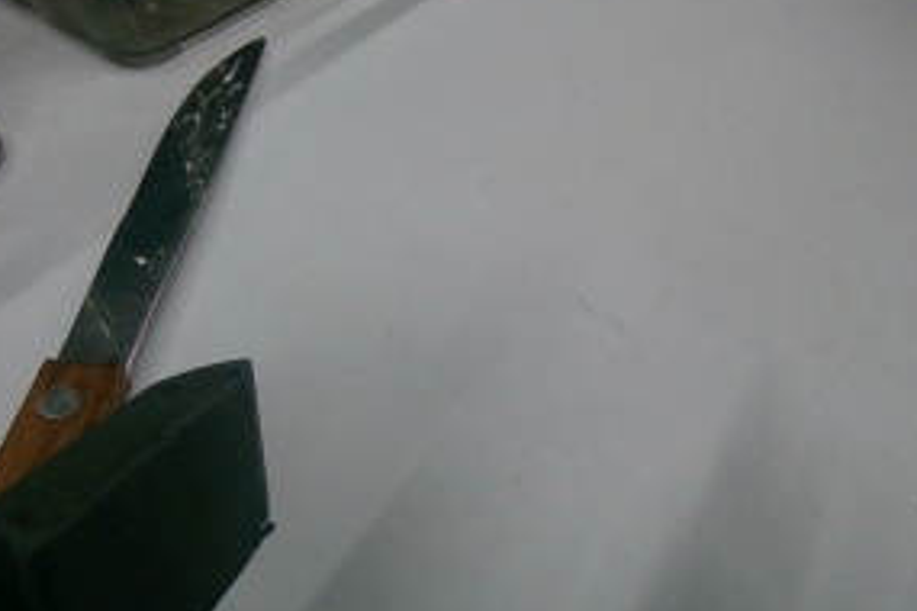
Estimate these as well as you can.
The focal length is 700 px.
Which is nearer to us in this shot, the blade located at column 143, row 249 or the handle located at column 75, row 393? The handle.
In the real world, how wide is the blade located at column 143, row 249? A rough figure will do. ~14 mm.
